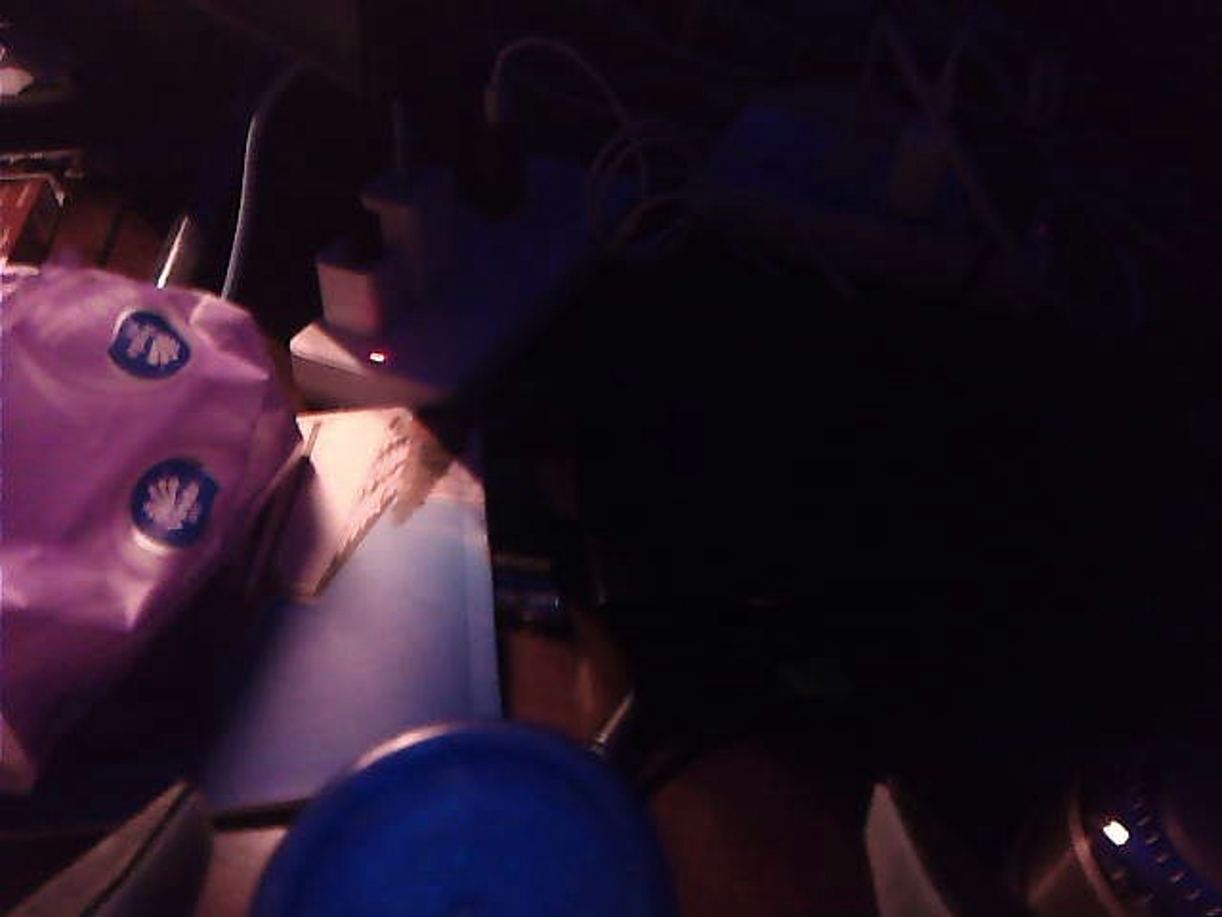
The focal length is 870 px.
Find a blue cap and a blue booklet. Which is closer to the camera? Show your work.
Blue cap: at (461, 841), depth ≈ 9.0 cm
Blue booklet: at (373, 640), depth ≈ 26.9 cm
Comparison: 9.0 < 26.9
Answer: blue cap
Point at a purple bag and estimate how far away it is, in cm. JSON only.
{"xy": [115, 518], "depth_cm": 22.9}
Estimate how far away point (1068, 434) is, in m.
0.399
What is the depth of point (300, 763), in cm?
24.1
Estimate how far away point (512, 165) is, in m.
0.459
